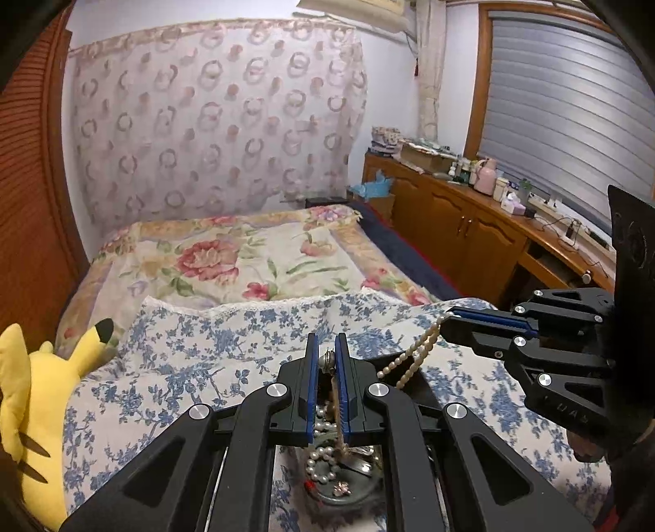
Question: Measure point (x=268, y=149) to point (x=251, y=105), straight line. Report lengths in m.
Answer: 0.38 m

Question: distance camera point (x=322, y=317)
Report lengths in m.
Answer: 0.68 m

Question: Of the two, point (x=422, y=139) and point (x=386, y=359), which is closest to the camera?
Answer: point (x=386, y=359)

